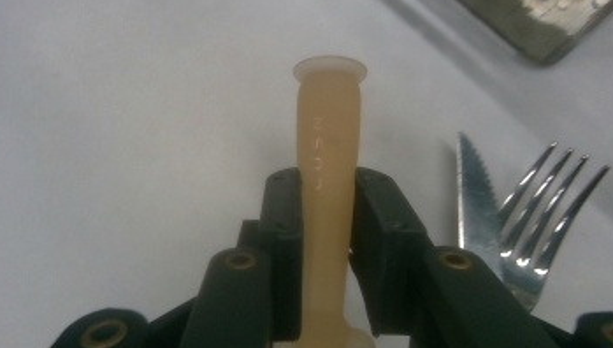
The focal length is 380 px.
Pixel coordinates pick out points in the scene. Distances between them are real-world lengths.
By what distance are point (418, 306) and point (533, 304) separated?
0.286 feet

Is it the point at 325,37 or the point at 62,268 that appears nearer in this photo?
the point at 62,268

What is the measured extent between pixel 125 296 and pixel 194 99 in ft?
0.268

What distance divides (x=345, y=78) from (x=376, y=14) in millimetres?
103

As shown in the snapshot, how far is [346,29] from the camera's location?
0.172m

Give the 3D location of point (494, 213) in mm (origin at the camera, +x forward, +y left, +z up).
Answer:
(138, -67, -14)

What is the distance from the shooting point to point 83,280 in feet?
0.449

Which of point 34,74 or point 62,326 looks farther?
point 34,74

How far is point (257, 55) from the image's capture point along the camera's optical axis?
0.549 feet

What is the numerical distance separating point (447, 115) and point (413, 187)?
0.115ft

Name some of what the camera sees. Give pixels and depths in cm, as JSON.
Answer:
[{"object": "fork", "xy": [548, 203], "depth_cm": 14.7}, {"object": "knife blade", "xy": [473, 190], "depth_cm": 14.0}, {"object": "beige handle", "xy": [327, 164], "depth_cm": 8.5}]

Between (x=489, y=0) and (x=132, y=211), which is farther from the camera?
(x=489, y=0)

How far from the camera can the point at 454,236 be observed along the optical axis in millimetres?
144

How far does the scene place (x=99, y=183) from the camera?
0.148m

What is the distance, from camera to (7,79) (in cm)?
16.2

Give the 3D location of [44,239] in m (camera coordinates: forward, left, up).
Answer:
(0.141, 0.100, -0.025)

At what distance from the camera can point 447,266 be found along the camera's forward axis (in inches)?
2.66

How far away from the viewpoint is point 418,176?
15.1cm
